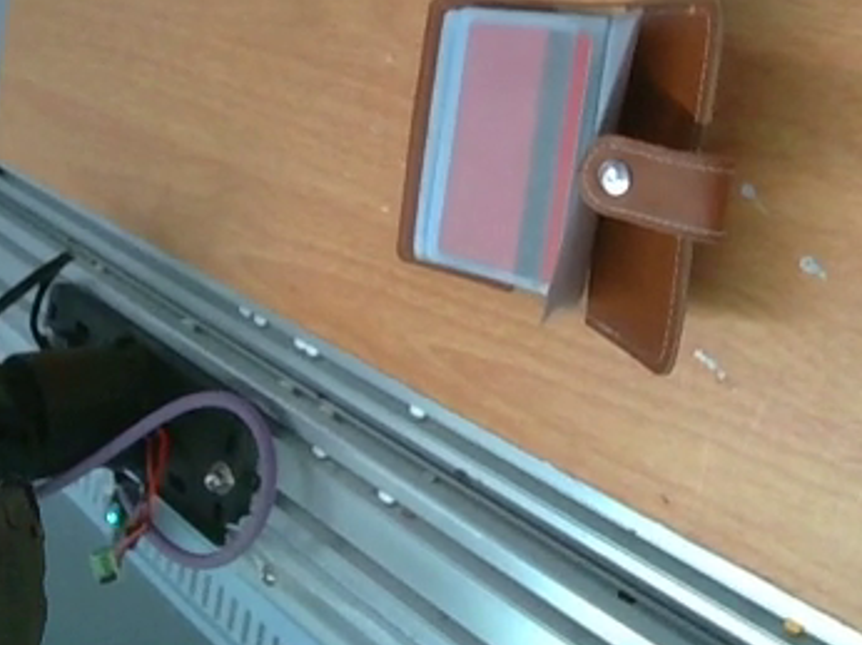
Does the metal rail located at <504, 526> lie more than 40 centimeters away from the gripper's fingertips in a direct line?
No
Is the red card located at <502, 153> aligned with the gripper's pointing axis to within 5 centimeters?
No
